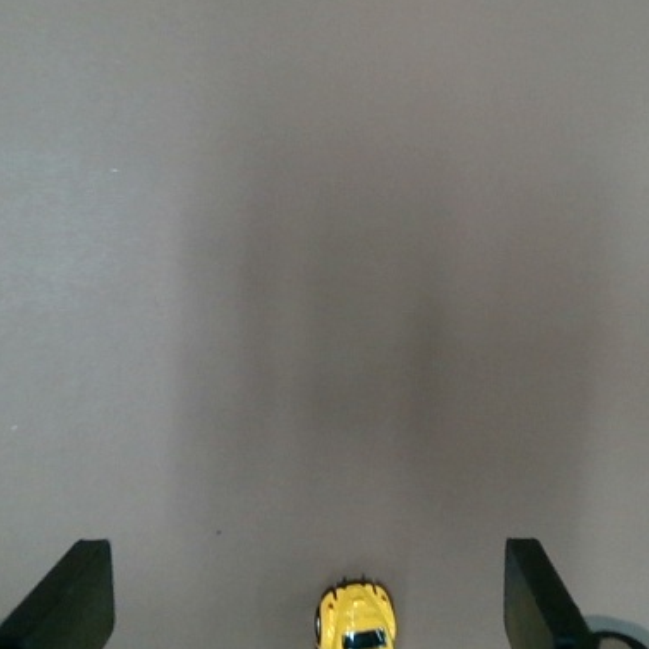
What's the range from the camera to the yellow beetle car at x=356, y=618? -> approx. 38.7cm
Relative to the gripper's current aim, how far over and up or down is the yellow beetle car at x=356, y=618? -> right: 1.2cm, down: 14.3cm
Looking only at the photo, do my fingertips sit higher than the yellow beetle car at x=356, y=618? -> yes
